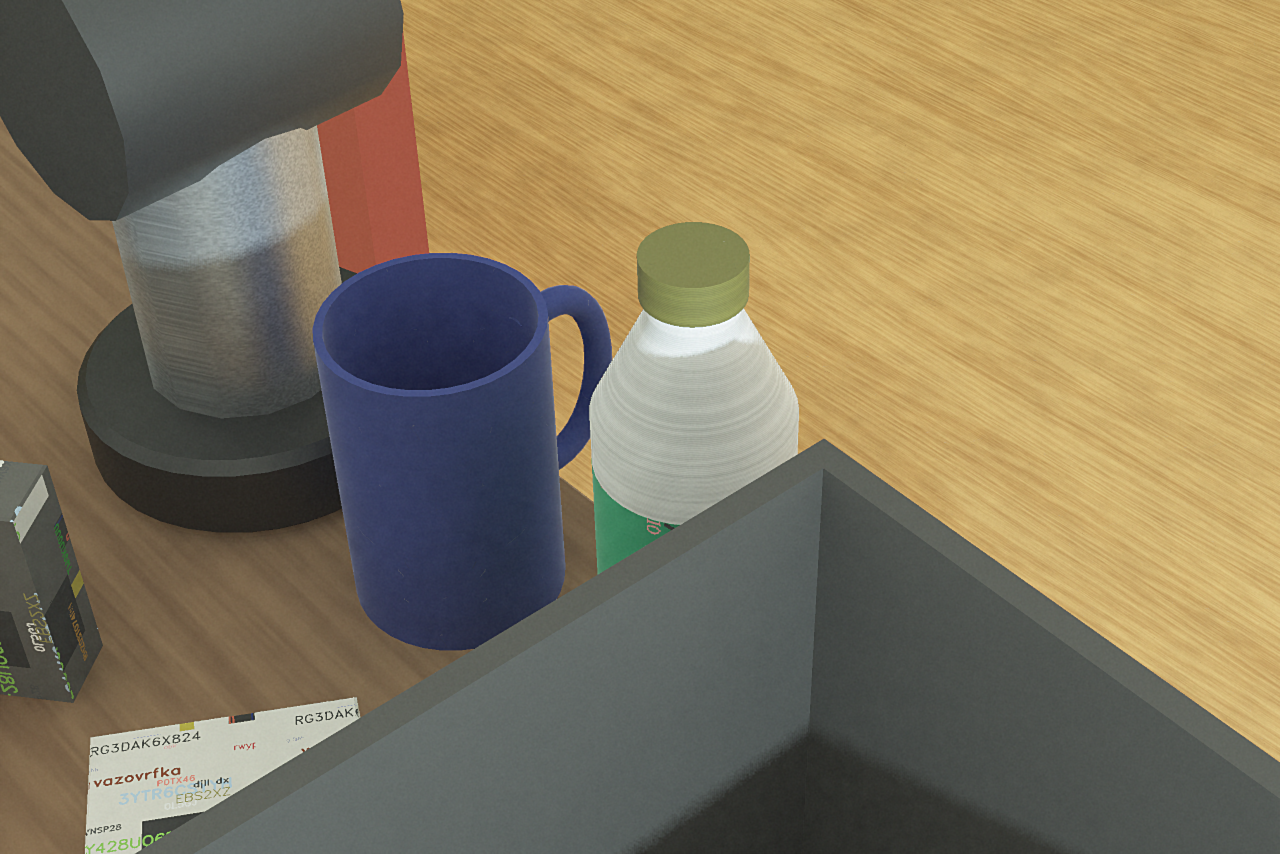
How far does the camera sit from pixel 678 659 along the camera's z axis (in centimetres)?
44.3

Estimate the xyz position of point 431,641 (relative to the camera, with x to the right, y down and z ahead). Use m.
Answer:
(-0.070, 0.072, 0.628)

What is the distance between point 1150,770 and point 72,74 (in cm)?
36.6

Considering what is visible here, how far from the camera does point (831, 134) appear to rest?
7.247 feet

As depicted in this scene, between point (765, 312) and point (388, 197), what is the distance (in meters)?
0.52

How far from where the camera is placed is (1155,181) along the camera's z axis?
2.12 metres

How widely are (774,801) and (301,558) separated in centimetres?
22.6

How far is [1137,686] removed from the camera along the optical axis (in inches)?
15.33

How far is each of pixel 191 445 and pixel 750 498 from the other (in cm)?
28.9

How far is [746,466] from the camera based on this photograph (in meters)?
0.51

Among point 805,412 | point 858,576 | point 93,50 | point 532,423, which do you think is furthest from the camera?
point 805,412

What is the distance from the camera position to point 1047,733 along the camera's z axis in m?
0.42

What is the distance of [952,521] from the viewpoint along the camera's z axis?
1711 millimetres

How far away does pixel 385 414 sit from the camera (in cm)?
56.5

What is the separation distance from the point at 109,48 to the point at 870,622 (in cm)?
27.6

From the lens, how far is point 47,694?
2.017 feet

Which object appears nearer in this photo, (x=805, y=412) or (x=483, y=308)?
(x=483, y=308)

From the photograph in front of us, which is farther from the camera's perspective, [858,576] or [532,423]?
[532,423]

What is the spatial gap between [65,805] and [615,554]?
0.19m

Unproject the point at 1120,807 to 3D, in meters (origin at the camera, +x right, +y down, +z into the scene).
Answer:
(0.105, 0.083, 0.409)

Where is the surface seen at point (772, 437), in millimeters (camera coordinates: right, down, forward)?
(36, 3, 517)

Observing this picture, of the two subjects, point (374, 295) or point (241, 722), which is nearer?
point (241, 722)

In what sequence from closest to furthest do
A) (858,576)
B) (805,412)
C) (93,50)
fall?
(858,576) → (93,50) → (805,412)
